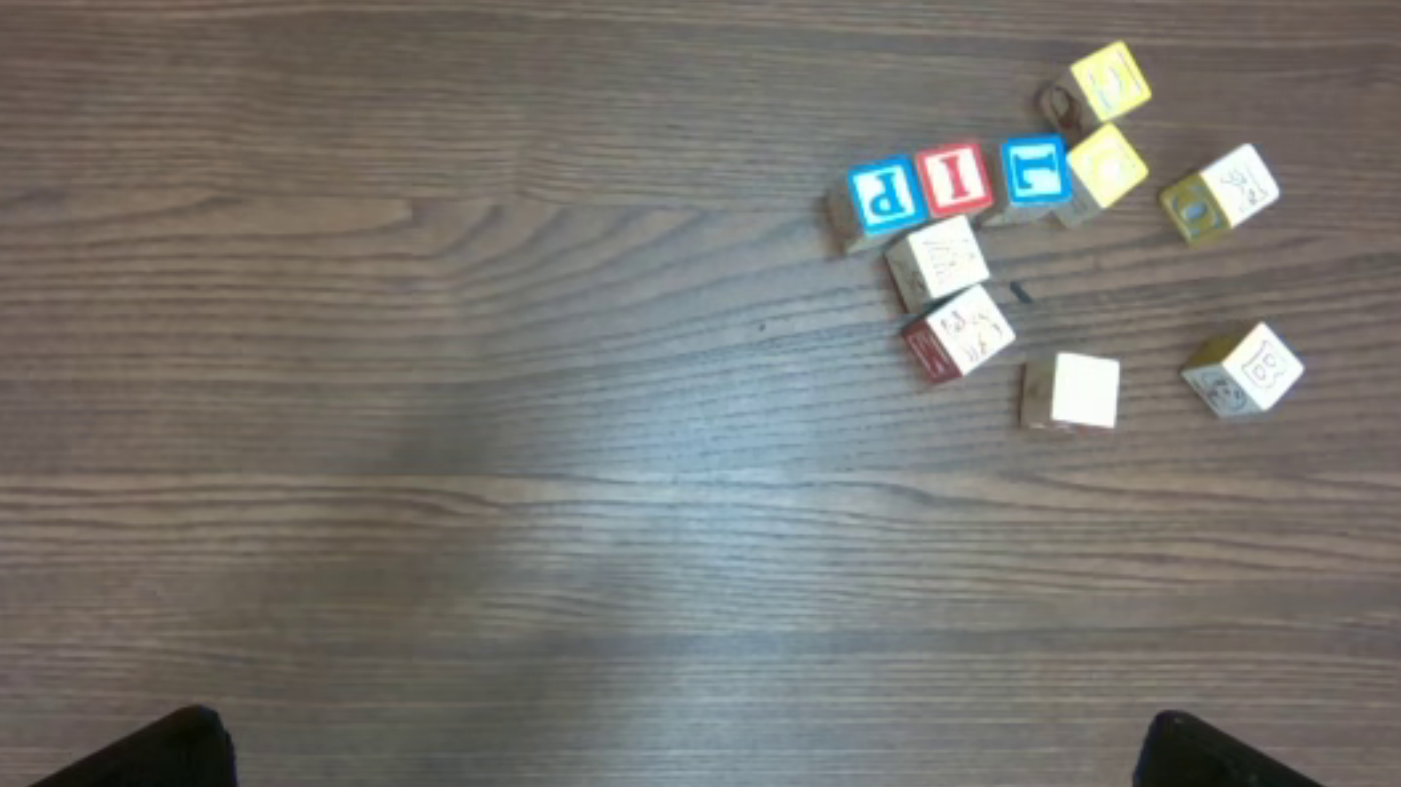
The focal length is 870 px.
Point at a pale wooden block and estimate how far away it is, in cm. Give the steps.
Position in the image: (937, 261)
Opposite edges: (896, 279), (975, 247)
Apparent size = sqrt((975 - 896)^2 + (279 - 247)^2) = 85 px
Actual size: about 3.6 cm
Distance = focal length * actual size / apparent size = 870 * 3.6 / 85 = 36.8 cm
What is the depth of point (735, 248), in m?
0.398
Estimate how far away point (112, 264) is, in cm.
36.8
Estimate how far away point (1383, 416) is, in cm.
42.9
